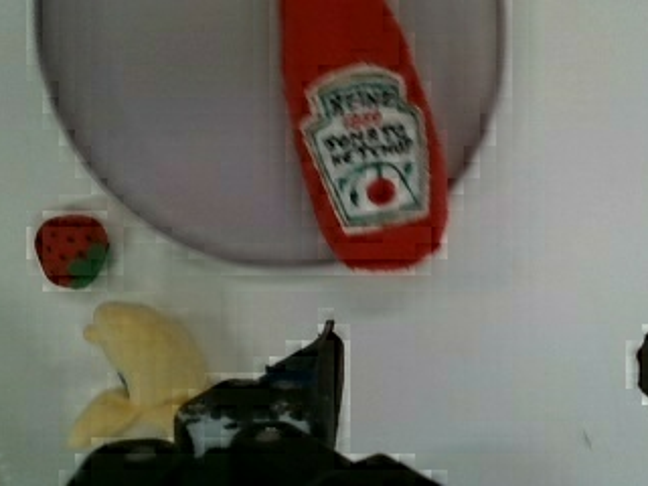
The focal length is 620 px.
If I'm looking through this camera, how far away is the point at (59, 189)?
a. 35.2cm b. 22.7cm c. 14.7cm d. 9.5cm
a
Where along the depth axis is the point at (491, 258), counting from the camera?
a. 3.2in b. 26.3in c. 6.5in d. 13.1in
d
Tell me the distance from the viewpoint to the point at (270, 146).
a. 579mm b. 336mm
b
